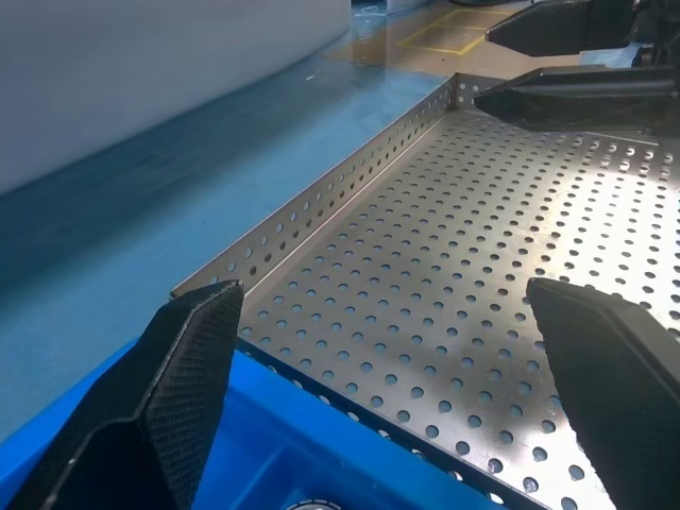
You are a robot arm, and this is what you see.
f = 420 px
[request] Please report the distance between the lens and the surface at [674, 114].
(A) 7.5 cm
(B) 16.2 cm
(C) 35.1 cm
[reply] (B) 16.2 cm
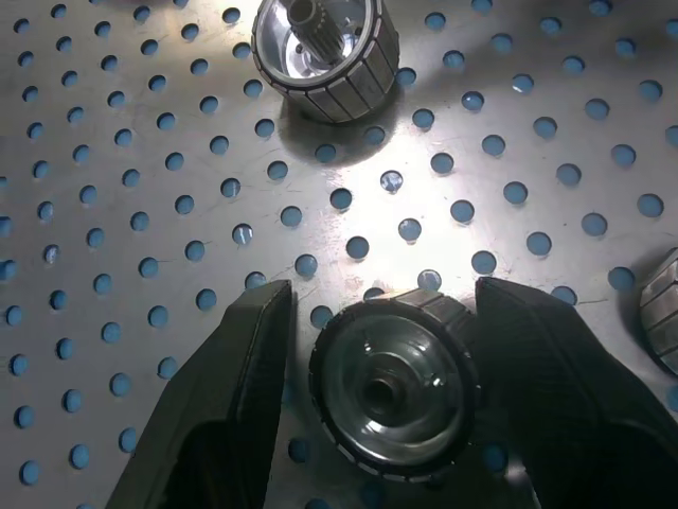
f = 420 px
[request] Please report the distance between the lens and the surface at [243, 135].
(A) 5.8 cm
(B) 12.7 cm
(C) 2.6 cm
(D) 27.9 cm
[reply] (B) 12.7 cm
